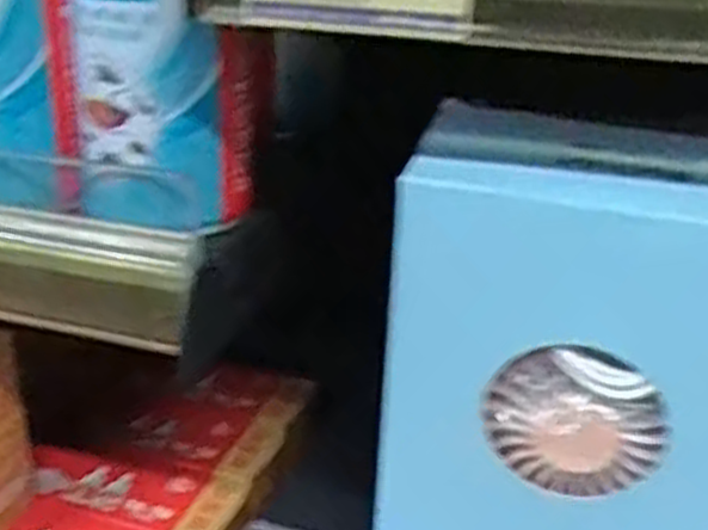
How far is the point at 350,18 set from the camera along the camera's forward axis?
0.28m

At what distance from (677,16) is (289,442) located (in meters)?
0.37

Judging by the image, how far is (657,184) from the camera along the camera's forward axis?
0.31m

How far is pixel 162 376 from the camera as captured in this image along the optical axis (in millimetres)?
619

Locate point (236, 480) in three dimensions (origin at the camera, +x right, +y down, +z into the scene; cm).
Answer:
(-6.7, 12.4, 53.8)

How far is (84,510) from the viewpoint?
1.659ft

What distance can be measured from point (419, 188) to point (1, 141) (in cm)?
16.2

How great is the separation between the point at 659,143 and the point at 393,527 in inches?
6.74

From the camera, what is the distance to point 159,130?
0.34 meters

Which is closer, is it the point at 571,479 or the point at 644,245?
the point at 644,245

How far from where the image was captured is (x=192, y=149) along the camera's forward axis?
13.53 inches

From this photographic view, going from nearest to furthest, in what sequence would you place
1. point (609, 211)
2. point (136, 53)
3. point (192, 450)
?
point (609, 211)
point (136, 53)
point (192, 450)

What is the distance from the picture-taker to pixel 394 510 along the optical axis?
37.2cm

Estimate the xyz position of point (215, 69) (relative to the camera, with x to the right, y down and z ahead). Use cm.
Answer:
(-4.8, -6.6, 33.3)

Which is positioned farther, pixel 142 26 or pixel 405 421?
pixel 405 421

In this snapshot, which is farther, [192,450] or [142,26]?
[192,450]

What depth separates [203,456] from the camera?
0.56 m

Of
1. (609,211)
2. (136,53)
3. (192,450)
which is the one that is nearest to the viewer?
(609,211)

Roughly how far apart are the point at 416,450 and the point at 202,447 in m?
0.24

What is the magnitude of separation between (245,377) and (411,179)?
1.138 ft

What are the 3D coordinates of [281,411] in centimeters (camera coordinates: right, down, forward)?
(-4.7, 9.4, 60.5)

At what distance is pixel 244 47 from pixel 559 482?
0.623 ft

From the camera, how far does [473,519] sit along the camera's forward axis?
361 mm
